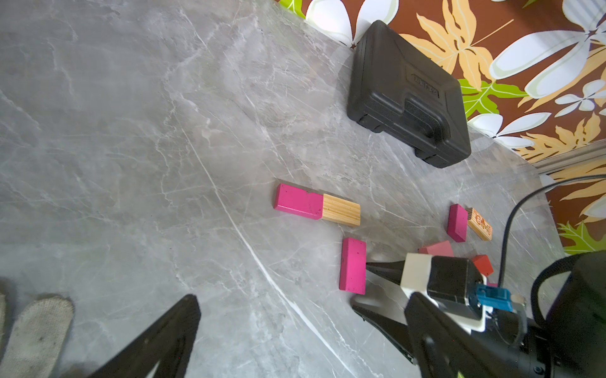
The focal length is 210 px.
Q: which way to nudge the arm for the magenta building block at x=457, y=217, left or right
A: Right.
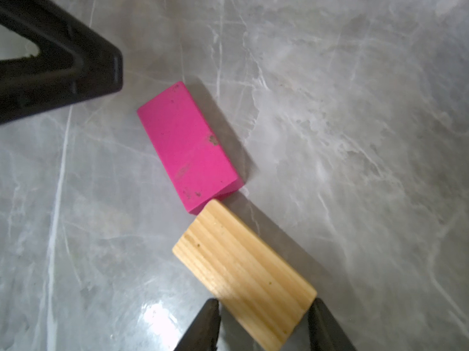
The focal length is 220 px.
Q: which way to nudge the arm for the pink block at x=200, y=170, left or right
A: Left.
